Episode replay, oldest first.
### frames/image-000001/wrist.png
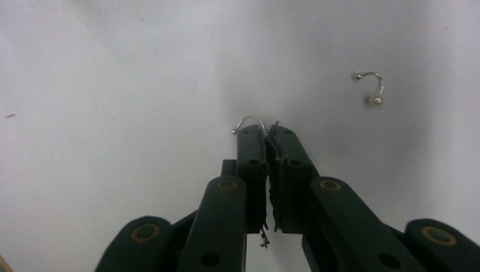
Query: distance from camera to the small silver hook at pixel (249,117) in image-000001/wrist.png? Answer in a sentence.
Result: The depth is 0.104 m.
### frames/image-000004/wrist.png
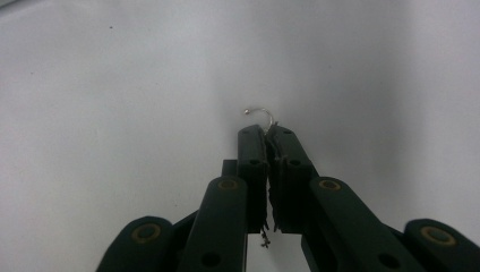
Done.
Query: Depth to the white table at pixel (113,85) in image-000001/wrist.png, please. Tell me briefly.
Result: Around 0.097 m.
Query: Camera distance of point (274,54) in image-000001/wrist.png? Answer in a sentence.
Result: I'd estimate 0.096 m.
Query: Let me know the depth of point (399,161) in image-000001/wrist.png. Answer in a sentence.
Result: Point (399,161) in image-000001/wrist.png sits about 0.114 m away.
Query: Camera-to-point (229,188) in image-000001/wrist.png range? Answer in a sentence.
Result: Its depth is about 0.071 m.
